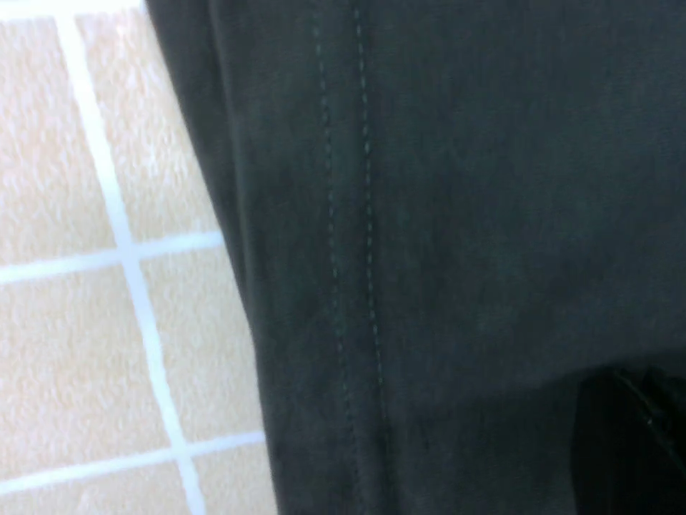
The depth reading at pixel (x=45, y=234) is 110 mm.
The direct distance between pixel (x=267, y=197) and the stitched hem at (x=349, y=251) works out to 16 mm.
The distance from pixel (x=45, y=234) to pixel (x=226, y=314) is 32 mm.
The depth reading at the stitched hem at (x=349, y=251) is 108 mm.
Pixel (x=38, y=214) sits 109 mm from the camera.
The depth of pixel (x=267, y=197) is 105 mm.
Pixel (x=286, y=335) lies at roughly 111 mm from the camera.
